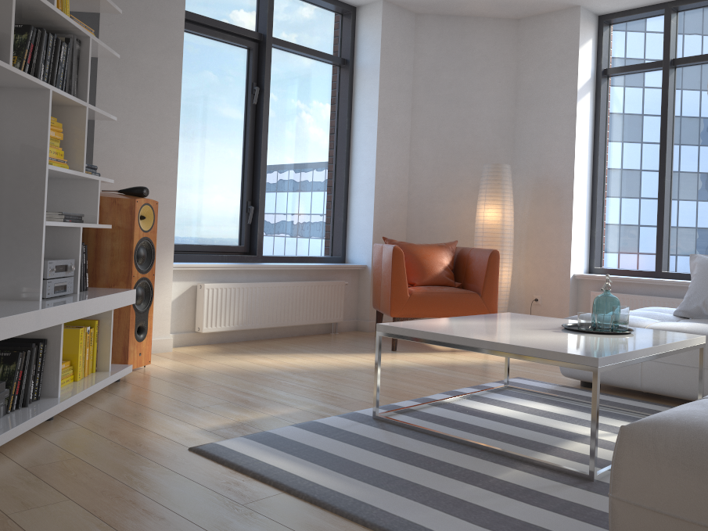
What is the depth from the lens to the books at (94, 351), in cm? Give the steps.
Edge pixels: (74, 320), (95, 372)
True size across the view ≈ 28.9 cm
Size in the image = √((95 - 74)² + (372 - 320)²) = 56 px
Focal length ≈ 690 px
Depth = focal length × true size / size in the image = 690 × 28.9 / 56 = 356.1 cm
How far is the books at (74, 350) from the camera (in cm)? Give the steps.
Edge pixels: (76, 326), (74, 381)
True size across the view ≈ 26.9 cm
Size in the image = √((76 - 74)² + (381 - 326)²) = 55 px
Depth = focal length × true size / size in the image = 690 × 26.9 / 55 = 337.5 cm
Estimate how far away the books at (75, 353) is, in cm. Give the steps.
Edge pixels: (76, 326), (74, 381)
True size across the view ≈ 27.8 cm
Size in the image = √((76 - 74)² + (381 - 326)²) = 55 px
Depth = focal length × true size / size in the image = 690 × 27.8 / 55 = 348.8 cm
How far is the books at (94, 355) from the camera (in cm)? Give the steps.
Edge pixels: (82, 318), (95, 372)
True size across the view ≈ 28.6 cm
Size in the image = √((95 - 82)² + (372 - 318)²) = 56 px
Depth = focal length × true size / size in the image = 690 × 28.6 / 56 = 352.4 cm
